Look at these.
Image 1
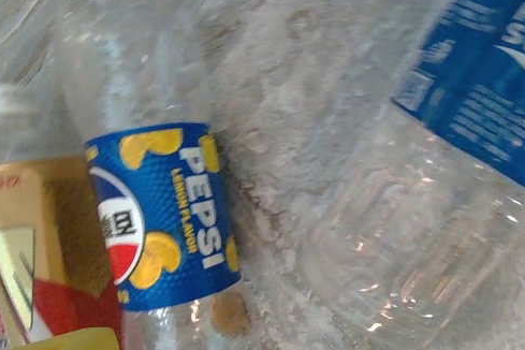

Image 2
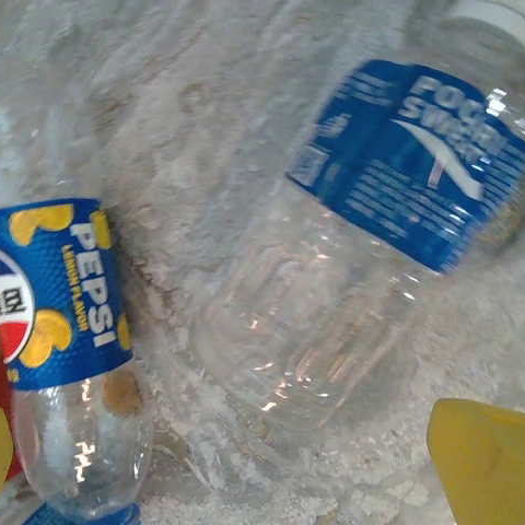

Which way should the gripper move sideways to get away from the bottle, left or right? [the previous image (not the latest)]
Left

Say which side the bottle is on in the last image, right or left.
Right

